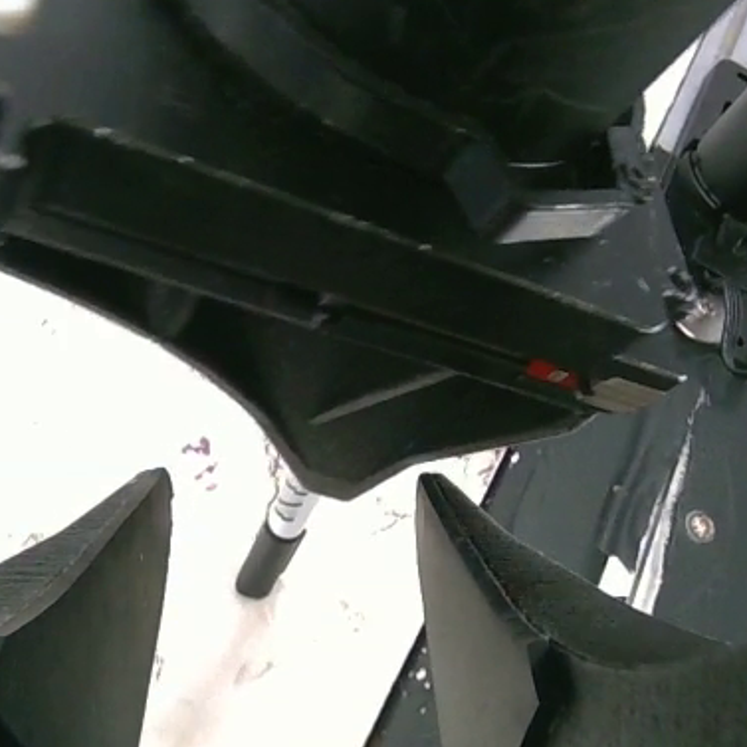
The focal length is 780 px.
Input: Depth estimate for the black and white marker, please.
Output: 221 millimeters
